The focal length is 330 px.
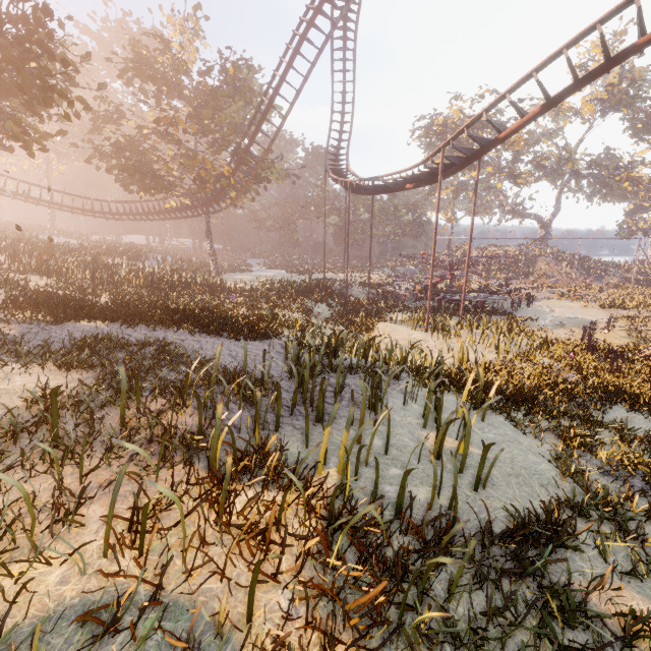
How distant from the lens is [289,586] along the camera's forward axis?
111 inches

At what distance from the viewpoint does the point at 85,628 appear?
233 centimetres

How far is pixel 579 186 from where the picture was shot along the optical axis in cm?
6219

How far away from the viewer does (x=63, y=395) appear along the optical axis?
5426 millimetres

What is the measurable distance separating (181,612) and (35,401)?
4.29 m

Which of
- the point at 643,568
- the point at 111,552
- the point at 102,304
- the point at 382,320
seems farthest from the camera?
the point at 382,320

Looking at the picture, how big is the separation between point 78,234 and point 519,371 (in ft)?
192

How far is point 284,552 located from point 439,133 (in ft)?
188

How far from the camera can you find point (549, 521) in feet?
12.0

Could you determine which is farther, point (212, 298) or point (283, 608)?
point (212, 298)

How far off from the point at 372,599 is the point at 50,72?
53.3ft

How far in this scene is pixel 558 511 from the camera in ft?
13.1

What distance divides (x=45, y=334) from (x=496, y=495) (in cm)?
1071

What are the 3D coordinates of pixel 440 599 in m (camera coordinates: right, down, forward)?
(1.03, 2.44, 2.89)

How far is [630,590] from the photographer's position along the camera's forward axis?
3.30 meters

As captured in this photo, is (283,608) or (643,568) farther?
(643,568)

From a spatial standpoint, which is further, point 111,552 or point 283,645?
point 111,552

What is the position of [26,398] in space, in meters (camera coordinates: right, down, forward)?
(-4.87, 1.19, 5.31)

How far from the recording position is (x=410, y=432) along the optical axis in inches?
232

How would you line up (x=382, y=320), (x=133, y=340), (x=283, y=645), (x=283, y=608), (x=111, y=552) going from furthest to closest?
(x=382, y=320) → (x=133, y=340) → (x=111, y=552) → (x=283, y=608) → (x=283, y=645)

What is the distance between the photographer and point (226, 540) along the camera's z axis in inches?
126

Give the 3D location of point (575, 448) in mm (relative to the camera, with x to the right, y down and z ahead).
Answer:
(4417, 2168, 5758)

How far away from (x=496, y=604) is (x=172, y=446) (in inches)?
156
